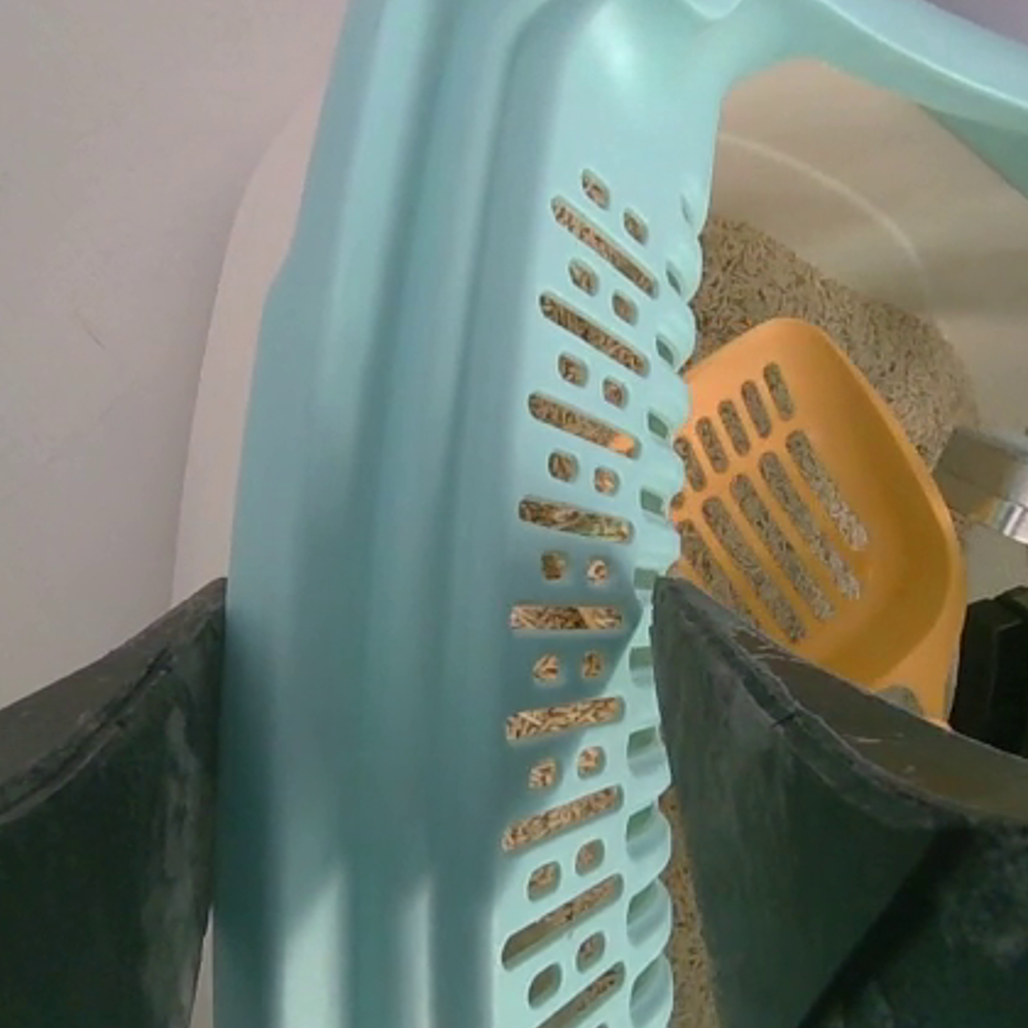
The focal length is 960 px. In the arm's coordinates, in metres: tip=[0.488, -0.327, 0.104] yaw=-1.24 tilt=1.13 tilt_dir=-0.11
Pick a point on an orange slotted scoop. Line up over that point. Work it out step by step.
Orange slotted scoop: pixel (845, 544)
Spot straight below the gripper: (450, 602)
Offset right in the image ~ 0.165 m
Offset up in the image ~ 0.010 m
Image right, in the arm's axes = (cos(yaw), sin(yaw)) = (cos(-1.24), sin(-1.24)) = (0.325, -0.946)
Image up, in the arm's axes = (-sin(yaw), cos(yaw)) = (0.946, 0.325)
Move = offset right * image right + offset up * image up = 0.165 * (0.325, -0.946) + 0.010 * (0.946, 0.325) = (0.063, -0.153) m
Target = tip + move = (0.488, -0.327) + (0.063, -0.153) = (0.551, -0.480) m
Length of the move = sqrt(0.063**2 + (-0.153)**2) = 0.165 m
Lined up to begin with (within 0.02 m)? 0.165 >= 0.02, so no
